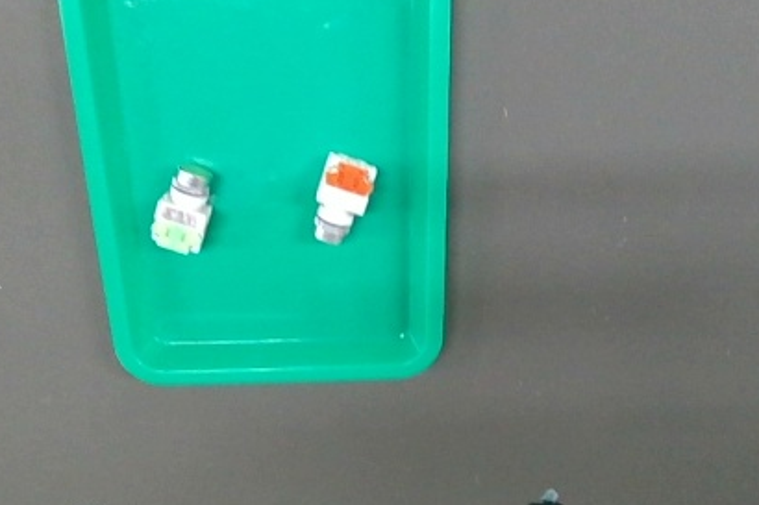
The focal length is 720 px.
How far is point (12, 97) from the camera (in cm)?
52.7
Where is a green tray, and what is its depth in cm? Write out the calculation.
Pixel: (269, 73)
Opposite edges: (84, 164), (448, 156)
Size in the image = √((448 - 84)² + (164 - 156)²) = 364 px
True size ≈ 26.6 cm
Distance = focal length · true size / size in the image = 720 · 26.6 / 364 = 52.6 cm
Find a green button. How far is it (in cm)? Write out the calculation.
Pixel: (184, 209)
Opposite edges: (172, 249), (197, 166)
Size in the image = √((197 - 172)² + (249 - 166)²) = 87 px
True size ≈ 6.6 cm
Distance = focal length · true size / size in the image = 720 · 6.6 / 87 = 54.6 cm
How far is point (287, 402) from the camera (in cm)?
62.2
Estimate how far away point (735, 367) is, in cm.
61.9
